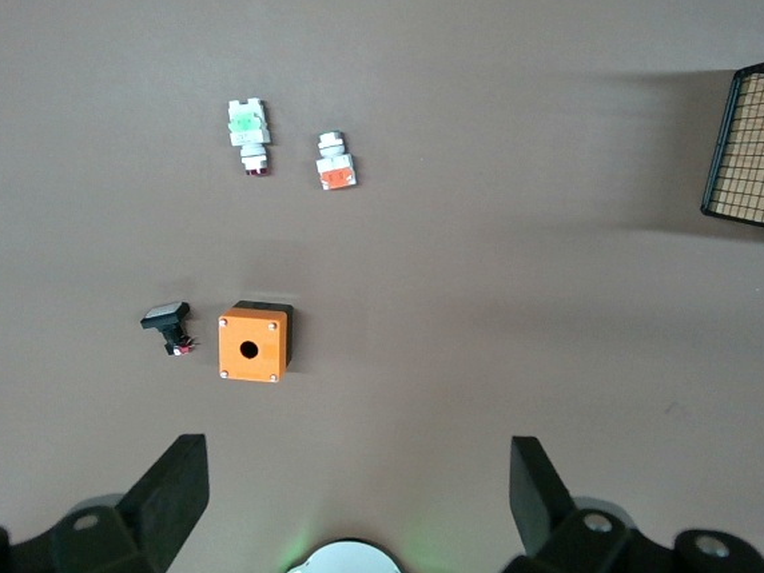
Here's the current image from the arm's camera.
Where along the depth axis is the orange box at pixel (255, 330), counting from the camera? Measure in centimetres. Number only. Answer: 59.2
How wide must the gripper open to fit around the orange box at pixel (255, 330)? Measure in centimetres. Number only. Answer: 8.1
